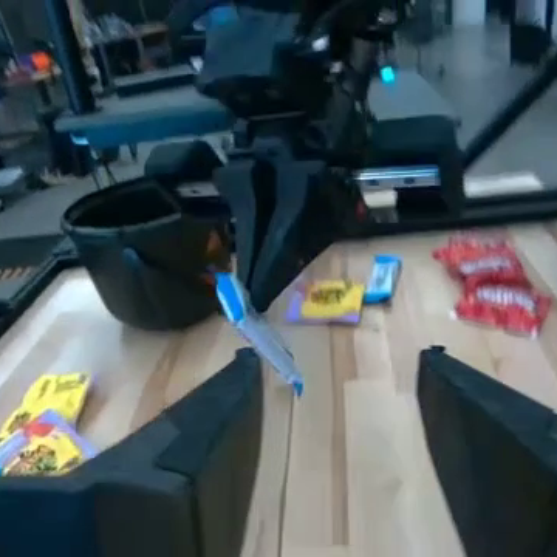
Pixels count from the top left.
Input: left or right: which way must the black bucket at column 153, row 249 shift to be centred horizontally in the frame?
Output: Right.
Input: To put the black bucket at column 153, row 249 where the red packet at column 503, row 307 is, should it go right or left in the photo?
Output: Right.
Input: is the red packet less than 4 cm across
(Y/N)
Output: N.
